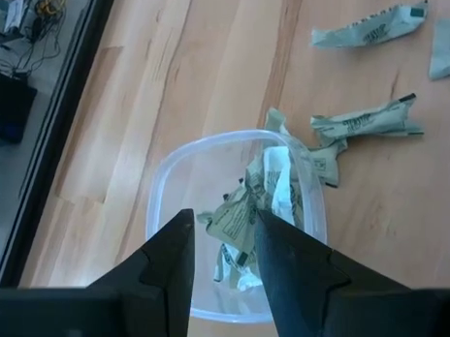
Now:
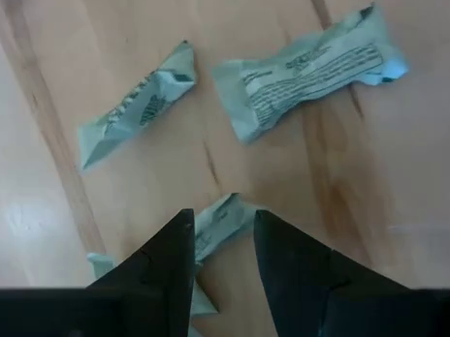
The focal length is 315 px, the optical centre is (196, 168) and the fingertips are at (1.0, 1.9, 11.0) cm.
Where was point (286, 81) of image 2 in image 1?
out of view
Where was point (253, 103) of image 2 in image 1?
out of view
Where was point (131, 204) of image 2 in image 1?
[316, 93]
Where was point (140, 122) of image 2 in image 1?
[363, 37]
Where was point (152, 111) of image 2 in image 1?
[374, 36]
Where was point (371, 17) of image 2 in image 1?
out of view
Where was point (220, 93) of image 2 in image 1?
[435, 36]
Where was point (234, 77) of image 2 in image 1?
out of view
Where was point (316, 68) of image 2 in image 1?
out of view
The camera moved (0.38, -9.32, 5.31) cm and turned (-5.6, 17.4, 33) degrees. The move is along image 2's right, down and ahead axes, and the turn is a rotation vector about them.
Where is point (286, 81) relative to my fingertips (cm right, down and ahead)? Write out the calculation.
Match in image 1: out of view, so can't triangulate
Depth ≈ 10.1 cm
Right of the camera = (x − centre x) × depth ÷ focal length = (286 − 196) × 10.1 ÷ 315 = 2.9 cm
Down from the camera = (y − centre y) × depth ÷ focal length = (81 − 168) × 10.1 ÷ 315 = -2.8 cm
Offset = (right, down, depth) − fingertips = (2.9, -2.8, 10.1) − (1.0, 1.9, 11.0) = (1.9, -4.7, -0.9) cm
Is that point where the fingertips would close? no
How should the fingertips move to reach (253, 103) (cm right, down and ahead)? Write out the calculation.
Match in image 1: out of view, so can't triangulate
Depth ≈ 10.7 cm
Right of the camera = (x − centre x) × depth ÷ focal length = (253 − 196) × 10.7 ÷ 315 = 1.9 cm
Down from the camera = (y − centre y) × depth ÷ focal length = (103 − 168) × 10.7 ÷ 315 = -2.2 cm
Offset = (right, down, depth) − fingertips = (1.9, -2.2, 10.7) − (1.0, 1.9, 11.0) = (0.9, -4.1, -0.3) cm
Is that point where the fingertips would close? no
